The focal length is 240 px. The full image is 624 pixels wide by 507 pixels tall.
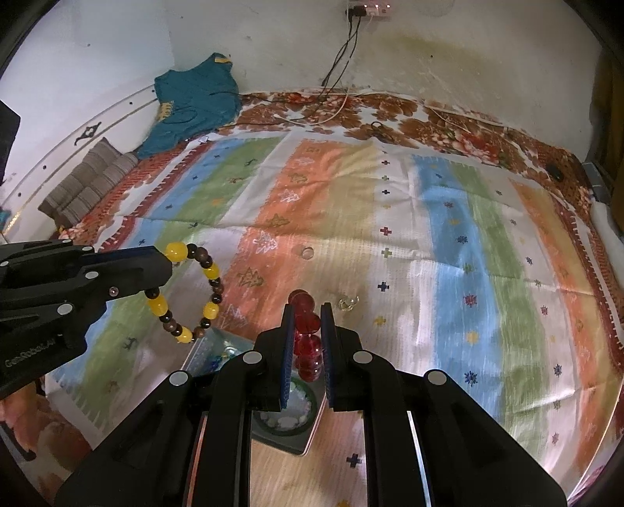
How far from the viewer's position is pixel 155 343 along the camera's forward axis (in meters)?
0.264

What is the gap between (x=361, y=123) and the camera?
0.695 m

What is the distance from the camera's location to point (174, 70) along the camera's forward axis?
0.816 m

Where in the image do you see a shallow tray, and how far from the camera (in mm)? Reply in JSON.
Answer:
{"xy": [300, 436], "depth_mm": 202}

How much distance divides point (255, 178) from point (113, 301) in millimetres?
389

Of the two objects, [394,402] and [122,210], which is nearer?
[394,402]

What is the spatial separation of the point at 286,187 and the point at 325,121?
38.5 cm

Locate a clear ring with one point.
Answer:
(307, 253)

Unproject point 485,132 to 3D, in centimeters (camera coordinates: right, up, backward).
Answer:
(64.2, 45.5, -62.3)

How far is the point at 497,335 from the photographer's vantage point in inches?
10.08

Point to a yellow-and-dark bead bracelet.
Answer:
(192, 292)

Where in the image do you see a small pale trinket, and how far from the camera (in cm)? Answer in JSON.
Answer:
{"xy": [348, 304], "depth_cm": 31.3}

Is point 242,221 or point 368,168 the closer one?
point 242,221

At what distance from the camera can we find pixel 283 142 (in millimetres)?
618

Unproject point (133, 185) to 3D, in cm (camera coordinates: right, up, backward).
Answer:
(-54.4, 21.3, -56.5)

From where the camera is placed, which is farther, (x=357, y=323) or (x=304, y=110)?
(x=304, y=110)

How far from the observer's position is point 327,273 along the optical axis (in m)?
0.347

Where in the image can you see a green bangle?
(307, 413)

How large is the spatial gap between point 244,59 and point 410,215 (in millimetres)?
1017

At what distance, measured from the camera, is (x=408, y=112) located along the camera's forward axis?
70.5 cm

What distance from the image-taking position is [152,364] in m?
0.243

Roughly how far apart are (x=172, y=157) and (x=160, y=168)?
0.063 m

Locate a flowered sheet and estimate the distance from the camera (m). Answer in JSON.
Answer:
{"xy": [448, 129], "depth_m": 0.653}
